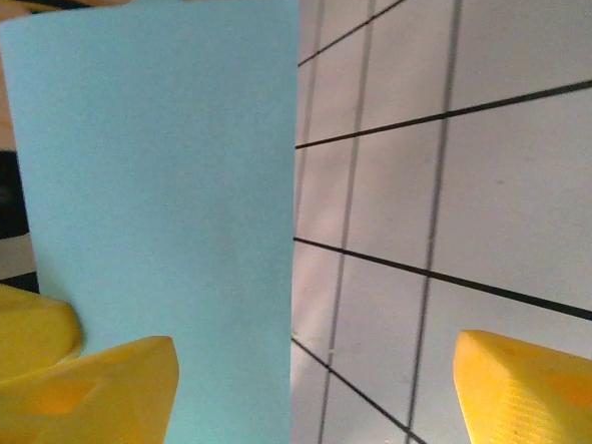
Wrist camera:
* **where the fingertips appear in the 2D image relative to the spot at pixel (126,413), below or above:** above
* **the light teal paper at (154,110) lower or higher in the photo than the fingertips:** higher
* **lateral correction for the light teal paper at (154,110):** left
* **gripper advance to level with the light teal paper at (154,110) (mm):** 41
